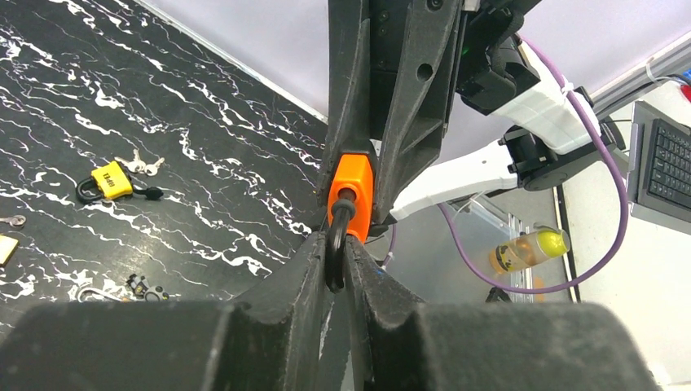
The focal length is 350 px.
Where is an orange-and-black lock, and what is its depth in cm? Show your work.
Location: (107, 185)
Endpoints: (117, 162), (119, 197)
Size in pixels = √((119 - 117)² + (197 - 162)²) = 35 px
Physical size ≈ 5.1 cm
Distance = focal length · physical size / size in pixels = 350 · 5.1 / 35 = 51.0 cm
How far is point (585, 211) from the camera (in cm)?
263.2
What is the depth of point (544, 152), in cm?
46.9
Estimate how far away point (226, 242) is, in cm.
56.1
